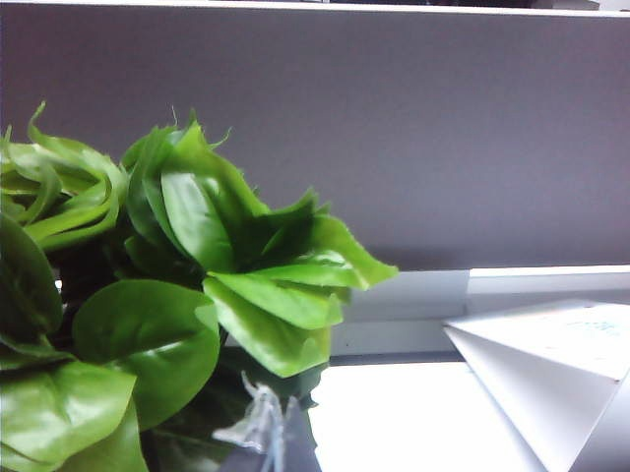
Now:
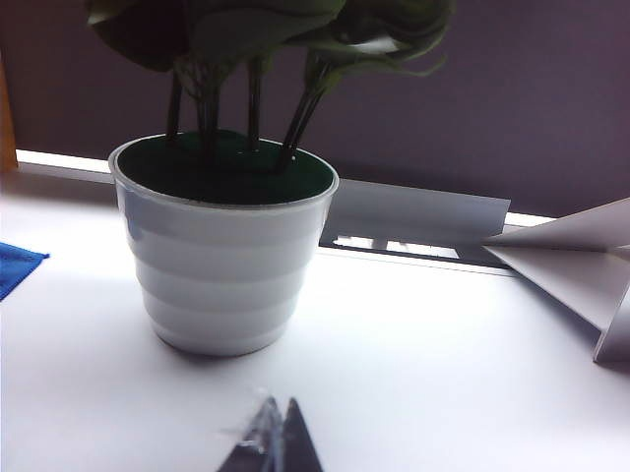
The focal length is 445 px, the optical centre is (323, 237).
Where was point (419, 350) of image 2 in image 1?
out of view
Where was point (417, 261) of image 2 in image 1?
[372, 369]
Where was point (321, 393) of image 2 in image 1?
out of view
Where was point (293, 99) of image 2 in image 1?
hidden
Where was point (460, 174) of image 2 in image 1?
[414, 247]
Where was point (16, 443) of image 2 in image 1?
out of view
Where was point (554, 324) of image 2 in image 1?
[510, 450]
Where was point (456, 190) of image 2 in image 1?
[412, 261]
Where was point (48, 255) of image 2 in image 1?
out of view
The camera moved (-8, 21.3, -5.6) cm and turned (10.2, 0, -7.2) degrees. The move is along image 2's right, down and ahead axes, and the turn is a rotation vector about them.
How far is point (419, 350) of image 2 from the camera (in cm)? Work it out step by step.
In image 1: out of view, so can't triangulate
Depth by eye ≈ 37.6 cm
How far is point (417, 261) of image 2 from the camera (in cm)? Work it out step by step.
In image 1: (372, 369)
Lens distortion: small
With the camera's turn undone = (372, 369) rotated by (-10.2, 0, 7.2) degrees = (352, 467)
Shift in y = 467 − 261 = 206 px
Pixels from centre = 467 − 237 = 230 px
Depth = (focal length × move down − pixels from centre × move ahead) ÷ shift = (445 × 21.3 − 230 × (-5.6)) ÷ 206 = (9478.5 − (-1288)) ÷ 206 = 10766.5 ÷ 206 = 52.3 cm
